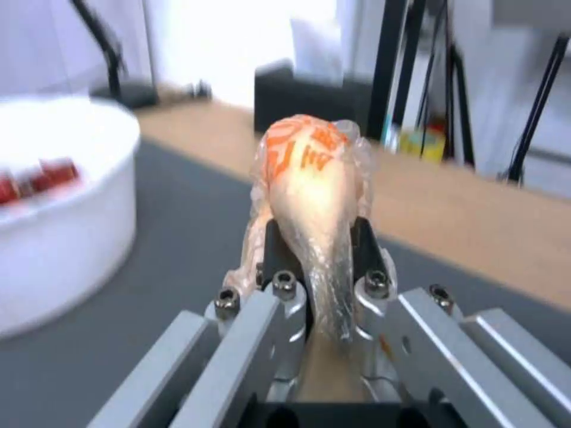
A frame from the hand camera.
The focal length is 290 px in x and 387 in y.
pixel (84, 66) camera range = 93.2 centimetres.
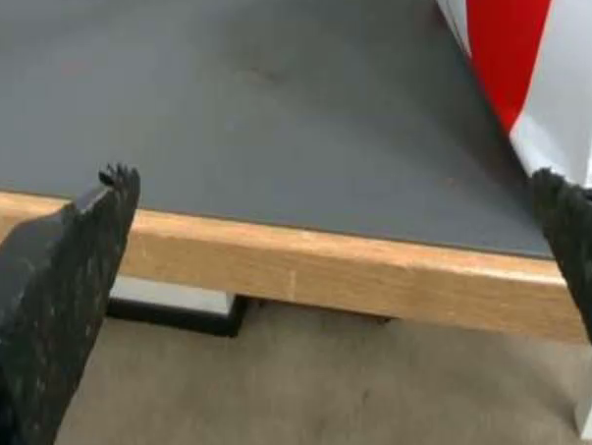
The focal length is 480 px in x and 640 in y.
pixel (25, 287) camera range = 8.6 centimetres.
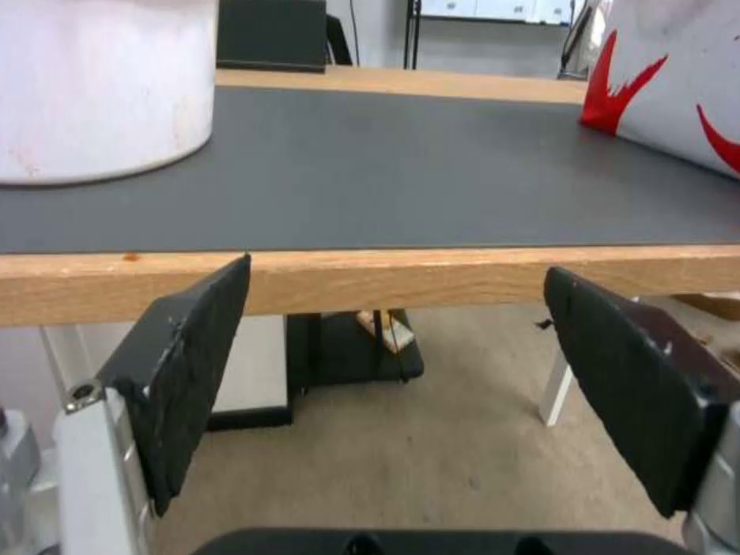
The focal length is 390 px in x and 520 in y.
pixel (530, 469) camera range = 111.1 centimetres.
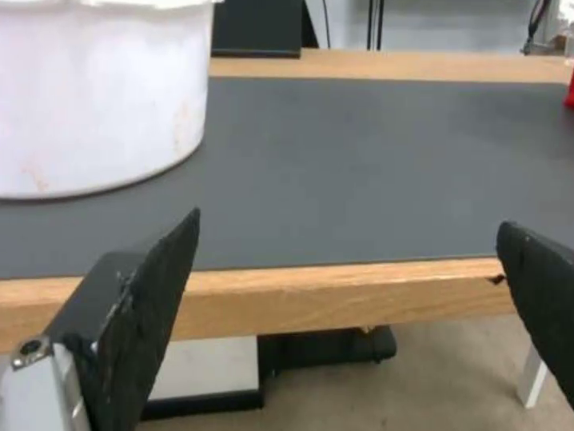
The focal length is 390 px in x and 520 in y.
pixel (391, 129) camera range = 39.7 centimetres.
